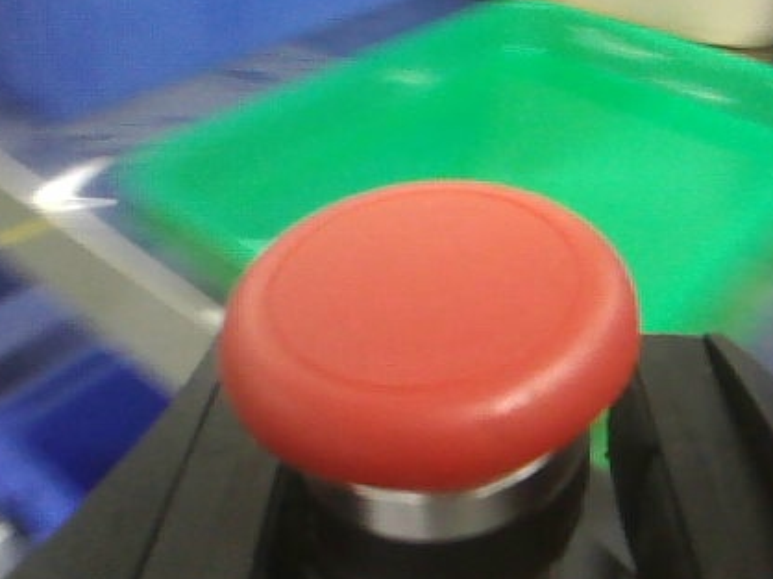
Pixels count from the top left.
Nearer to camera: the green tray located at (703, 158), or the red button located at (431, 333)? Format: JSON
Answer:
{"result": "red button"}
